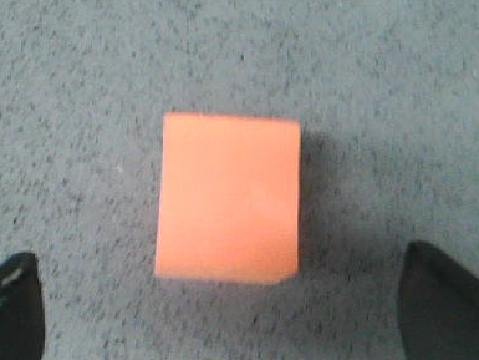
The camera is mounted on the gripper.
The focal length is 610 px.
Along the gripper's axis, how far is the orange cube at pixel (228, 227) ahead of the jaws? 4.7 inches.
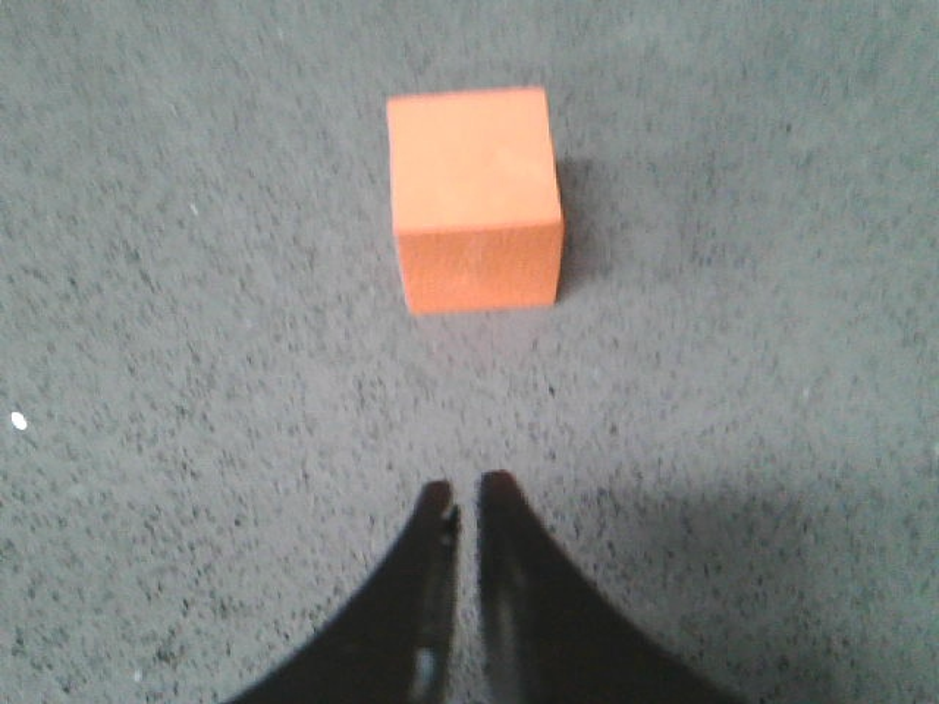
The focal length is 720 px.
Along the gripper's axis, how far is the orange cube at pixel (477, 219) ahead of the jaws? 5.6 inches.
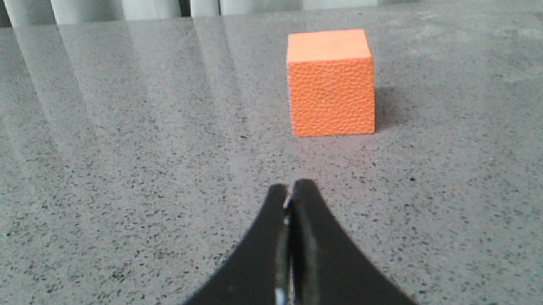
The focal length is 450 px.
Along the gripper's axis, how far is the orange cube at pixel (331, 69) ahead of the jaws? 7.5 inches.
